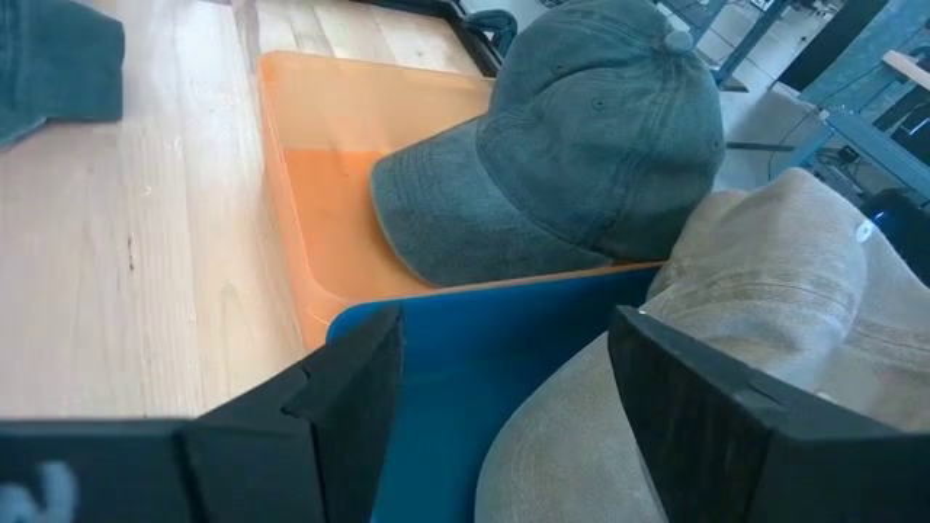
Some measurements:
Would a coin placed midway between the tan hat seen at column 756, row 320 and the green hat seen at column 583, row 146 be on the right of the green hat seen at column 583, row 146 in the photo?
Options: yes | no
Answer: yes
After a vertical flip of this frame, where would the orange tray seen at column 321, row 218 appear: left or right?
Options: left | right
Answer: left
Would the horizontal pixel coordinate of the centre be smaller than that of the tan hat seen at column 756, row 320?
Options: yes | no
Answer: yes
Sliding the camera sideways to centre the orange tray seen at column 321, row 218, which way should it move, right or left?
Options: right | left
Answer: left
